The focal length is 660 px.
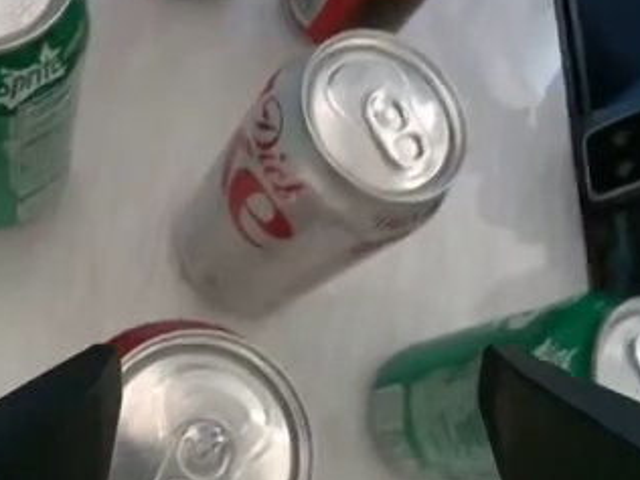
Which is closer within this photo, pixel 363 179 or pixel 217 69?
pixel 363 179

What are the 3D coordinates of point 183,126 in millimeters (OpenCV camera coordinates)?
(-65, -54, 307)

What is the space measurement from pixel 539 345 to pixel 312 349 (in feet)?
0.348

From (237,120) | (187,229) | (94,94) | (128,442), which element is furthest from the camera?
(237,120)

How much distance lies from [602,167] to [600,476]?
0.352m

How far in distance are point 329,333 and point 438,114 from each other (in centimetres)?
13.2

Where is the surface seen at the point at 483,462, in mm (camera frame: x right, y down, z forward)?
(57, 80, 242)

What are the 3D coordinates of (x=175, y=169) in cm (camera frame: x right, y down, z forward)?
(-6.7, -3.3, 29.8)

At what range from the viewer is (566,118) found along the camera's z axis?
42.9 centimetres

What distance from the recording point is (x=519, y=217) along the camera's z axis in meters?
0.384

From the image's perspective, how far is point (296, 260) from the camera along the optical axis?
222mm

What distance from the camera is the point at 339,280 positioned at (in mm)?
317

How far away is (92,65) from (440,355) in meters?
0.201

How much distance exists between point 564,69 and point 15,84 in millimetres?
371

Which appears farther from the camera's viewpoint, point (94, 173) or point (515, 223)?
point (515, 223)

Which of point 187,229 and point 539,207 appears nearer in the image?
point 187,229

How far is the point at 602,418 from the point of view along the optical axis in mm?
80

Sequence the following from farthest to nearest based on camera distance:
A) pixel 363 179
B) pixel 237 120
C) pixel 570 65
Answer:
1. pixel 570 65
2. pixel 237 120
3. pixel 363 179

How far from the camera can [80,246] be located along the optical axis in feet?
0.870

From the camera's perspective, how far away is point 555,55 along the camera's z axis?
446mm

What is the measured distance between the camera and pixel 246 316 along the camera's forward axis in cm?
28.7

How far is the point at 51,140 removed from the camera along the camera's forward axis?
19.9 centimetres

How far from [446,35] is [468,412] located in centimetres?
24.5
